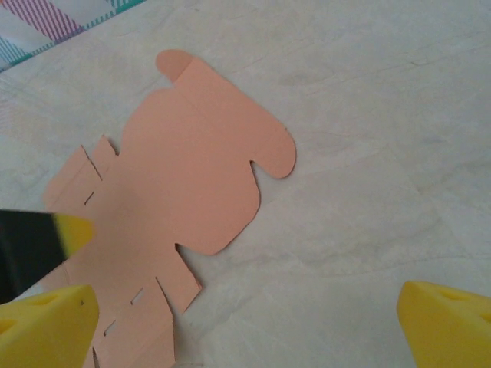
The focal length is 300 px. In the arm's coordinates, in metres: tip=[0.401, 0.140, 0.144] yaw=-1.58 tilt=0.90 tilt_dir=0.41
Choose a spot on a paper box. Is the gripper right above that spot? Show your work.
Paper box: pixel (185, 185)
Spot straight below the gripper: (336, 294)
Gap right in the picture ≈ -0.134 m
Gap up in the picture ≈ 0.101 m
Picture right, in the arm's axes = (cos(yaw), sin(yaw)) = (cos(-1.58), sin(-1.58)) = (-0.009, -1.000)
Picture up, in the arm's axes = (-sin(yaw), cos(yaw)) = (1.000, -0.009)
Move = gap right · picture right + gap up · picture up = -0.134 · (-0.009, -1.000) + 0.101 · (1.000, -0.009) = (0.102, 0.133) m
Target = tip + move = (0.401, 0.140) + (0.102, 0.133) = (0.503, 0.273) m
Distance to move = √(0.102² + 0.133²) = 0.168 m
Lined up (within 0.02 m)? 0.168 ≥ 0.02, so no
